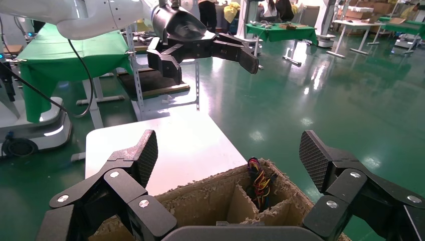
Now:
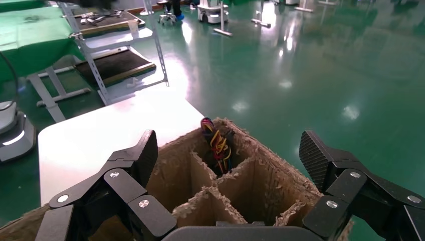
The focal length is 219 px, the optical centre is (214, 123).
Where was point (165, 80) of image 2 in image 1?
[196, 102]
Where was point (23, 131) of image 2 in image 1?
[63, 125]
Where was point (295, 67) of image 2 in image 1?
[320, 109]
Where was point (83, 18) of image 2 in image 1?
[135, 35]
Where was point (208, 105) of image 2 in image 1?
[230, 131]
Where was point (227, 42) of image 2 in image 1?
[257, 74]
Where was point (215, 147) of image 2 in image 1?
[257, 184]
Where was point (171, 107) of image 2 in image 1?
[205, 132]
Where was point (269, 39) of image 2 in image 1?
[297, 77]
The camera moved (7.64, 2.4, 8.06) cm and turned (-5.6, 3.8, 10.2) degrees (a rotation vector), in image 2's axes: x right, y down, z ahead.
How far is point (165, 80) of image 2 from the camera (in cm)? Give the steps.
In image 1: (196, 102)
Lens distortion: small
With the camera's turn undone = (196, 102) rotated by (5.6, -3.8, -10.2) degrees = (176, 85)
Disparity in x = 176 - 165 = 11 px
Pixels from centre = 176 - 214 = -38 px
Depth = (focal length × move right - pixels from centre × move ahead) / disparity = (219 × 7.64 - (-38) × 8.06) / 11 = (1673.16 - (-306.28)) / 11 = 1979.44 / 11 = 179.9 cm
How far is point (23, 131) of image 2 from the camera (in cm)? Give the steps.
In image 1: (63, 125)
Lens distortion: small
With the camera's turn undone = (63, 125) rotated by (5.6, -3.8, -10.2) degrees = (42, 133)
Disparity in x = 42 - 23 = 19 px
Pixels from centre = 42 - 214 = -172 px
Depth = (focal length × move right - pixels from centre × move ahead) / disparity = (219 × 7.64 - (-172) × 8.06) / 19 = (1673.16 - (-1386.32)) / 19 = 3059.48 / 19 = 161.0 cm
